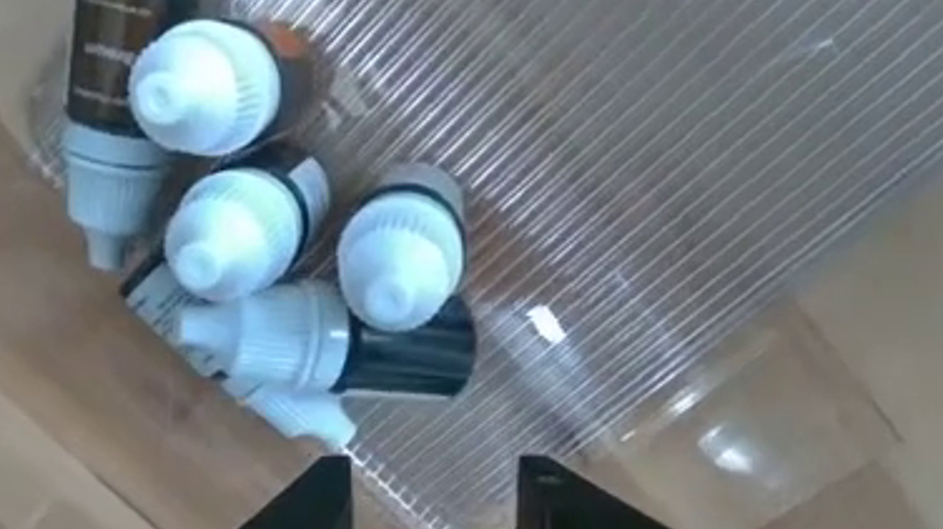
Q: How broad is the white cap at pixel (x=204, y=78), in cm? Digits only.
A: 2.0
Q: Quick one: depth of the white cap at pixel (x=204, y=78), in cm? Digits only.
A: 10.8
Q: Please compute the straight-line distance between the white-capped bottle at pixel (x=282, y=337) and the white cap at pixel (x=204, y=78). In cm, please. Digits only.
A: 4.1
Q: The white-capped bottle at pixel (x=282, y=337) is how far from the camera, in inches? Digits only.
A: 5.1
